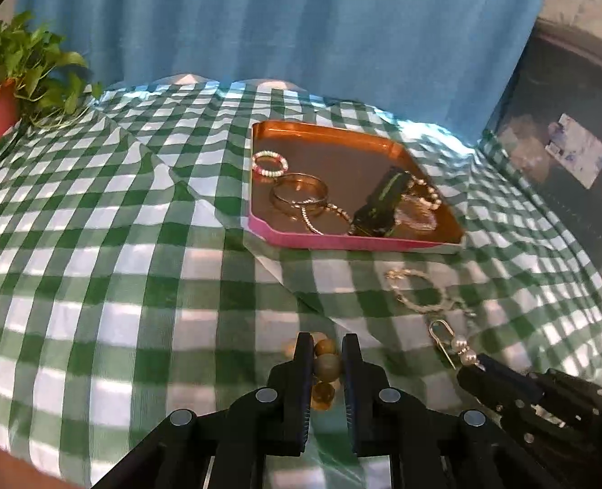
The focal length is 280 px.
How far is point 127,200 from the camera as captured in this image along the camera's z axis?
0.247 m

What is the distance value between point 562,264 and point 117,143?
76.1 centimetres

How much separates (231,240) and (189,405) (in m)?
0.137

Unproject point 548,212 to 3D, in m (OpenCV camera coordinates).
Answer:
(0.531, -0.085, 0.424)

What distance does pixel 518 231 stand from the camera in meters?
0.383

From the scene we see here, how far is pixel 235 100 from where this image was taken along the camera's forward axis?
48.5 cm

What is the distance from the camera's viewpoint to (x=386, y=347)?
0.193 m

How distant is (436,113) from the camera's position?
54.3cm

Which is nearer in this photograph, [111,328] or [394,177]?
[111,328]

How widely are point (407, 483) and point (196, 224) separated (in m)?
0.240

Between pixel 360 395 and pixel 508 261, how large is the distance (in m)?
0.350

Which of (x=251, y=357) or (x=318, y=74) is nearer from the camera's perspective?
(x=251, y=357)

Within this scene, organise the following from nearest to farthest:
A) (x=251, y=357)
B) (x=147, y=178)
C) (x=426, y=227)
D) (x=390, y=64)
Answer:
(x=251, y=357)
(x=147, y=178)
(x=426, y=227)
(x=390, y=64)

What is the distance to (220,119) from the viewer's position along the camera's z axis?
1.320 feet

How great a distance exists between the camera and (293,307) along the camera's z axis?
0.204 metres

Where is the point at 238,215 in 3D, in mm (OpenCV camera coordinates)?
(-58, -28, 255)

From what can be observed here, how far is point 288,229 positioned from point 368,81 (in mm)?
435

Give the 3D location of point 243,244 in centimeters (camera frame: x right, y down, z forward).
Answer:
(-4.8, -0.1, 23.0)

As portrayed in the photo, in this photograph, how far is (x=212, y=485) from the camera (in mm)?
40

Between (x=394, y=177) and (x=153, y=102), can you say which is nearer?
(x=394, y=177)

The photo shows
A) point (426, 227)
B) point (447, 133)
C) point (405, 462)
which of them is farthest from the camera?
point (447, 133)

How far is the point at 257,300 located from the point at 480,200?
42.1cm

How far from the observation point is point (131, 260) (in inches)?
7.84
